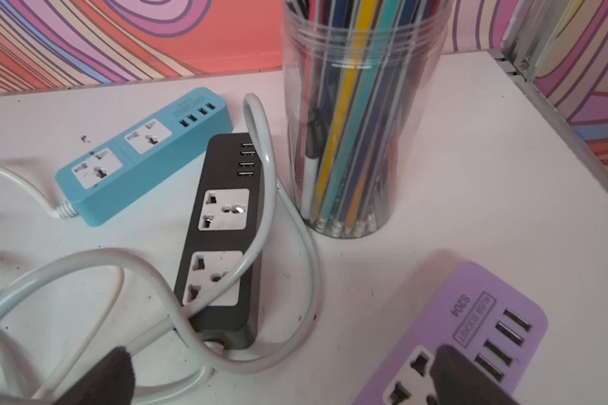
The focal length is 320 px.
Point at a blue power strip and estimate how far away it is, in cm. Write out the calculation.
Pixel: (123, 167)
Edge pixels: (70, 203), (225, 102)
Size in pixels = √((225 − 70)² + (203 − 102)²) = 185 px
True size ≈ 15.7 cm
Distance from the camera = focal length × true size / size in pixels = 320 × 15.7 / 185 = 27.2 cm
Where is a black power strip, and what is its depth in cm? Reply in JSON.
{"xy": [230, 191], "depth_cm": 24.2}
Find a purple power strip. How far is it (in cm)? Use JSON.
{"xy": [479, 317], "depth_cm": 17.1}
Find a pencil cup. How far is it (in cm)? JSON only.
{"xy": [356, 77], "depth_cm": 14.8}
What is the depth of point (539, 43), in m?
0.384
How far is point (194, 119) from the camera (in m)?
0.313
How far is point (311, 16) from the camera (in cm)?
14.7
